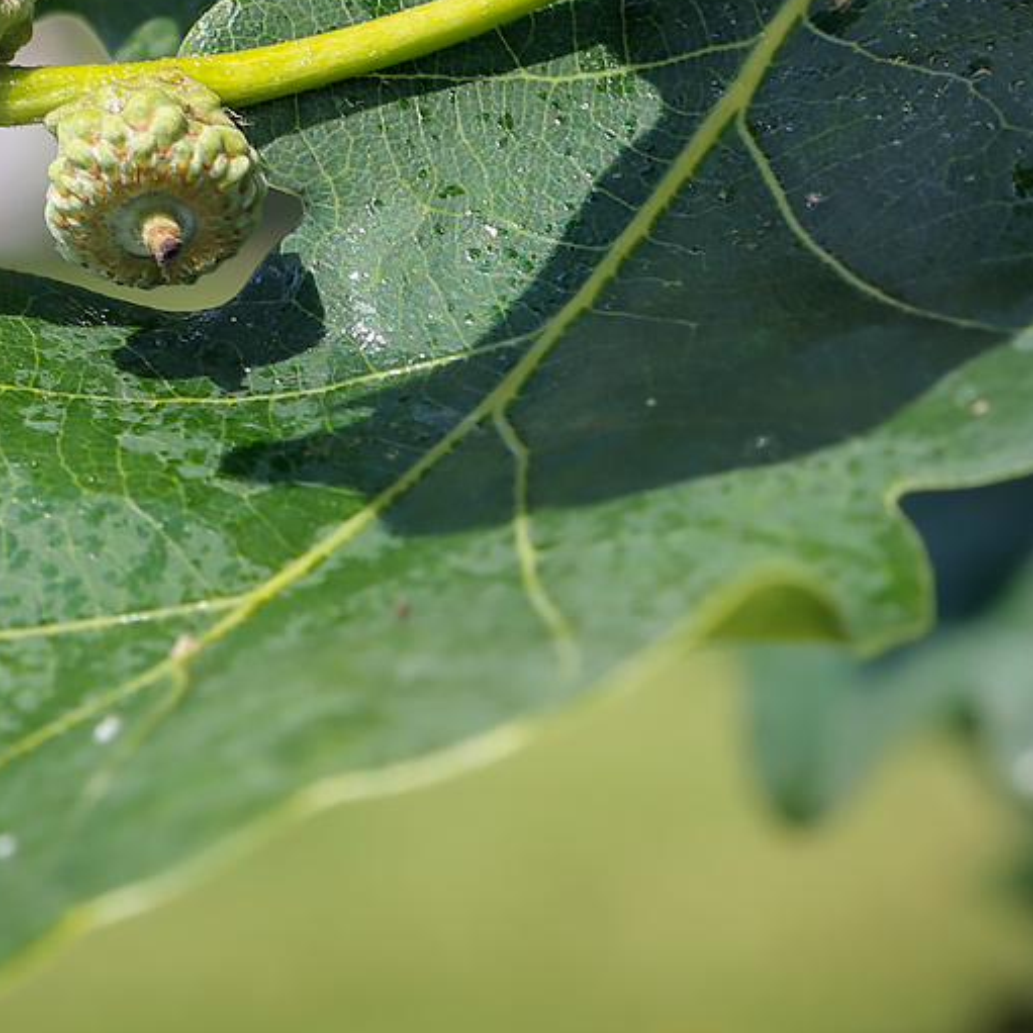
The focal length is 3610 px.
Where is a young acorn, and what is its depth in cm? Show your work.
Position in the image: (150, 180)
Opposite edges: (51, 130), (255, 223)
Span in pixels = sqrt((255 - 51)^2 + (223 - 130)^2) = 224 px
Real span ≈ 1.1 cm
Distance = focal length * real span / span in pixels = 3610 * 1.1 / 224 = 17.7 cm
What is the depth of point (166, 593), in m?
0.163
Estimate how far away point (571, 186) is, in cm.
17.9
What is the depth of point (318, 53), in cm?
17.6
